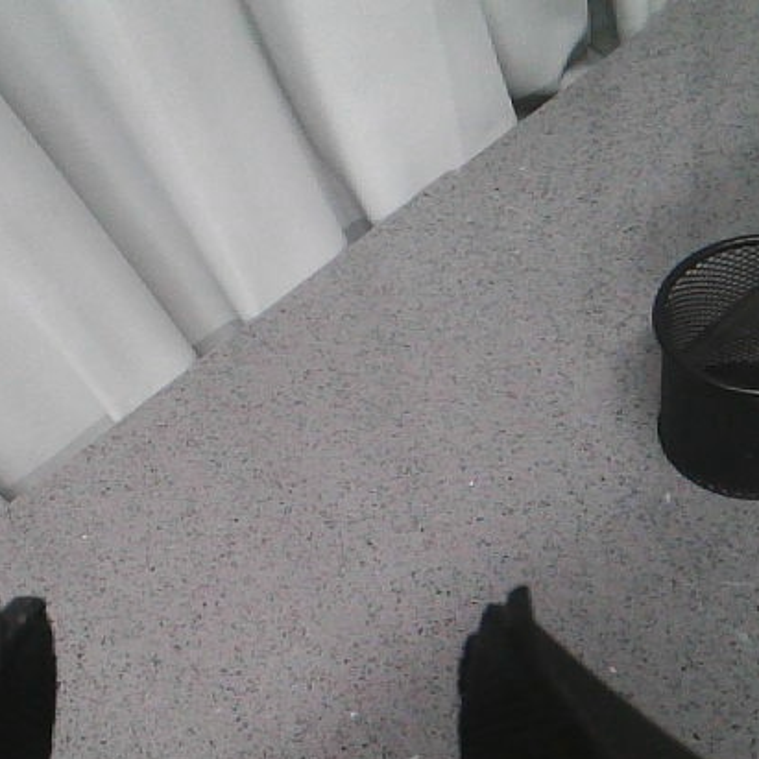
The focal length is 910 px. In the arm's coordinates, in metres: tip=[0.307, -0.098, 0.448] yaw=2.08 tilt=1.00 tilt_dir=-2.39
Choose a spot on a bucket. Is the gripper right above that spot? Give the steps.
Bucket: pixel (752, 368)
Going straight down, the gripper lands: below the picture
Offset right in the picture ≈ 0.150 m
Offset up in the picture ≈ 0.238 m
Picture right, in the arm's axes = (cos(yaw), sin(yaw)) = (cos(2.08), sin(2.08)) = (-0.487, 0.873)
Picture up, in the arm's axes = (-sin(yaw), cos(yaw)) = (-0.873, -0.487)
Move = offset right · picture right + offset up · picture up = 0.150 · (-0.487, 0.873) + 0.238 · (-0.873, -0.487) = (-0.281, 0.015) m
New position = tip + move = (0.307, -0.098) + (-0.281, 0.015) = (0.026, -0.083) m
Length of the move = √((-0.281)² + 0.015²) = 0.281 m
Lined up (within 0.02 m)? 0.281 ≥ 0.02, so no
